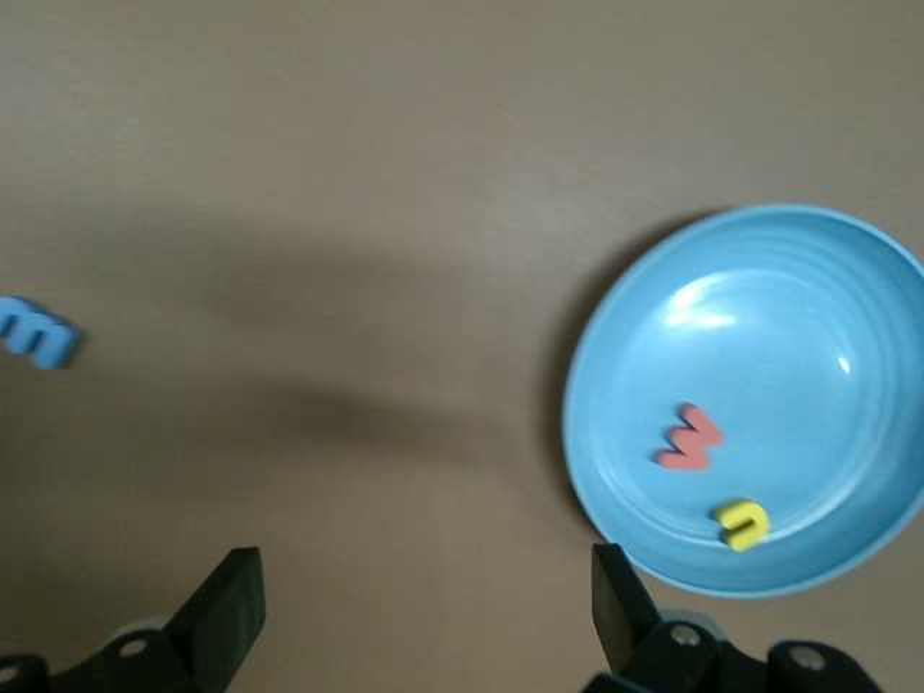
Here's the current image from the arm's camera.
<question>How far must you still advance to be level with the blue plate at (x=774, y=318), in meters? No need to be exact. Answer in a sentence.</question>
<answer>The remaining forward travel before the fingers are even with the blue plate at (x=774, y=318) is 0.12 meters.</answer>
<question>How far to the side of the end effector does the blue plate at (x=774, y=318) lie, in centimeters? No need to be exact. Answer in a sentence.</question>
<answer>Relative to the jaws, the side-to-side position of the blue plate at (x=774, y=318) is 17 centimeters right.</answer>
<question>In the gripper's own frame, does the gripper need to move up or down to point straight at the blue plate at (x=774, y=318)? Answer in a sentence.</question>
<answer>In the gripper frame, the vertical direction toward the blue plate at (x=774, y=318) is up.</answer>
